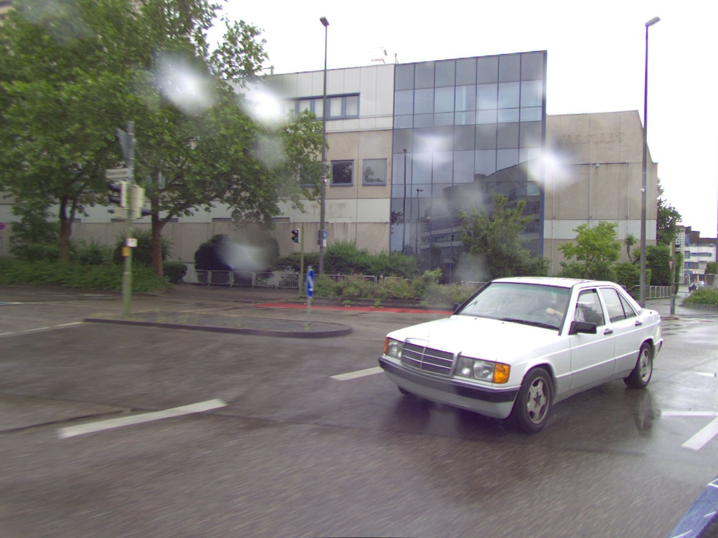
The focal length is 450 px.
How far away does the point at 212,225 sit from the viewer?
34395 millimetres

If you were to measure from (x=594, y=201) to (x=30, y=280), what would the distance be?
40619mm

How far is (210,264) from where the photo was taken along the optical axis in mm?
27584

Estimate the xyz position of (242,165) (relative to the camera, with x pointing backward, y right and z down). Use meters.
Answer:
(-17.78, -4.64, -3.97)

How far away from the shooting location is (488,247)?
23341 millimetres

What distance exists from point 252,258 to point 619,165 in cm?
3167

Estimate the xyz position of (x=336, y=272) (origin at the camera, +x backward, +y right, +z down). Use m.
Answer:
(-25.49, -1.29, 0.17)

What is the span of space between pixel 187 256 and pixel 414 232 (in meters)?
17.9

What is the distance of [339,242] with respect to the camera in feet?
104

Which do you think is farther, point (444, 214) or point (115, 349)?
point (444, 214)

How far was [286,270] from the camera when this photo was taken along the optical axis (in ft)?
107

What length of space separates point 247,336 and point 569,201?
37.1 metres

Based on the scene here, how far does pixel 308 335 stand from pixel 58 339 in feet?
14.4

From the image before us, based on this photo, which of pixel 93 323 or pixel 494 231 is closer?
pixel 93 323

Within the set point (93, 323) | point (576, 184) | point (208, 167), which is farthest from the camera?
point (576, 184)

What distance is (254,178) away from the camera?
19.4 meters

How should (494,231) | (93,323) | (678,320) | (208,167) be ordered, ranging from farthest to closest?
(494,231) > (208,167) > (678,320) > (93,323)

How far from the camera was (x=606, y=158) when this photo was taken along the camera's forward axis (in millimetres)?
37951

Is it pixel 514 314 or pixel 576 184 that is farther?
pixel 576 184

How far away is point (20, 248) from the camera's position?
34549mm

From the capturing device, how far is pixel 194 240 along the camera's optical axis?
3481 centimetres

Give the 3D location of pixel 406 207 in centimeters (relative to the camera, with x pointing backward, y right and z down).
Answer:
(-3033, 325, -407)

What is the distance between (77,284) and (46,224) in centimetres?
1730
